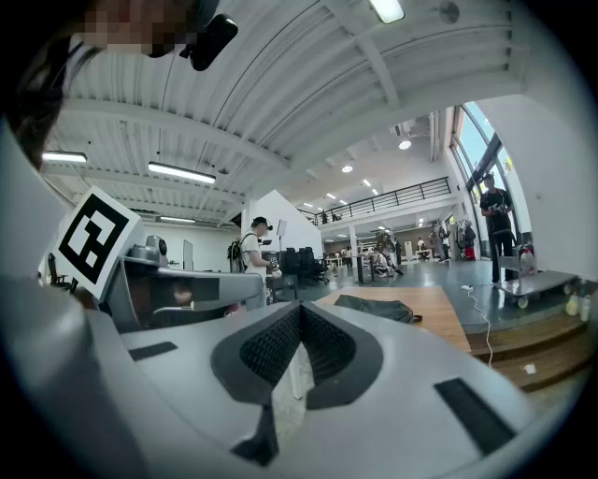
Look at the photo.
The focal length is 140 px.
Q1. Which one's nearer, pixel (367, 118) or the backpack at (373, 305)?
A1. The nearer one is the backpack at (373, 305).

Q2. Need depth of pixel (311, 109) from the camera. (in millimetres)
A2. Depth: 1470 mm.

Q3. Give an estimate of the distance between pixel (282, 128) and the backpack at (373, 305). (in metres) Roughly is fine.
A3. roughly 2.33 m

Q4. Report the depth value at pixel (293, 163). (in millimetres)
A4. The camera is 2388 mm from pixel (293, 163).

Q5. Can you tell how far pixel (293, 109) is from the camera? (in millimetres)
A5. It's 1459 mm away.

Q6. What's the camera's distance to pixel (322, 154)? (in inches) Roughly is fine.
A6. I'd say 80 in.

